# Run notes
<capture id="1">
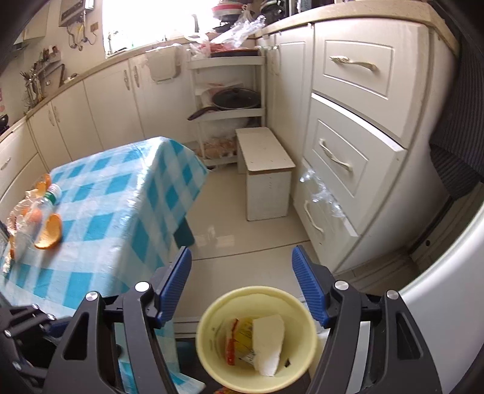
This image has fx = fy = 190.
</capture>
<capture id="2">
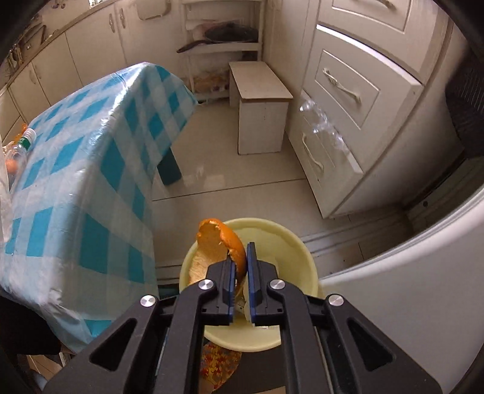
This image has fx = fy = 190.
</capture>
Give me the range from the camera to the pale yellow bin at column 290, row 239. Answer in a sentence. From the lens, the pale yellow bin at column 290, row 239 is about 11.8 in away.
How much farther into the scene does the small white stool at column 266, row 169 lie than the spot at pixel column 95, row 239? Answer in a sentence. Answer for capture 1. Along the viewing axis, the small white stool at column 266, row 169 lies beyond the spot at pixel column 95, row 239 by 15.8 in.
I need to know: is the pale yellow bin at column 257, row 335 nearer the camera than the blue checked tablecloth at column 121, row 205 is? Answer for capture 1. no
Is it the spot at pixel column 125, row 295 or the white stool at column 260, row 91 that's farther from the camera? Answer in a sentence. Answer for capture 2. Of the spot at pixel column 125, row 295 and the white stool at column 260, row 91, the one with the larger depth is the white stool at column 260, row 91.
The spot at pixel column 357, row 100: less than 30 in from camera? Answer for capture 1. yes
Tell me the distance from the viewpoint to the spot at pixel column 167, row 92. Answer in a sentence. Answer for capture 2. The distance from the camera to the spot at pixel column 167, row 92 is 16.3 in.
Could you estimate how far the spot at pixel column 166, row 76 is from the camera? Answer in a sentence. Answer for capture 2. From the lens, the spot at pixel column 166, row 76 is about 15.1 in away.
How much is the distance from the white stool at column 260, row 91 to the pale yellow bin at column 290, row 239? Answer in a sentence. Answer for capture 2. distance from the white stool at column 260, row 91 to the pale yellow bin at column 290, row 239 is roughly 18.6 in
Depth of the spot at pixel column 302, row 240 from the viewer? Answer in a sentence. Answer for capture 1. The spot at pixel column 302, row 240 is at a depth of 27.7 in.
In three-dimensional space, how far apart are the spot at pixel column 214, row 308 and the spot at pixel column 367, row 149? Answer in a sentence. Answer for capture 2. The straight-line distance between the spot at pixel column 214, row 308 and the spot at pixel column 367, row 149 is 14.3 in.
